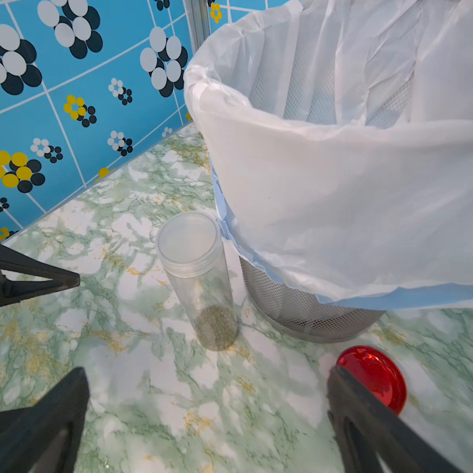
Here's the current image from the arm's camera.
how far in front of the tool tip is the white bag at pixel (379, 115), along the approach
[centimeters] 24.6
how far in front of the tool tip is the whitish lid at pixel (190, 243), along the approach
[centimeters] 12.4
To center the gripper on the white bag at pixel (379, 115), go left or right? right
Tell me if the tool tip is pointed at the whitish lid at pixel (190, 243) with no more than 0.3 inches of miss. No.
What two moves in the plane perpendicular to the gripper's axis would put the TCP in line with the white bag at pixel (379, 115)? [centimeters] right: 19.0 / up: 6.5
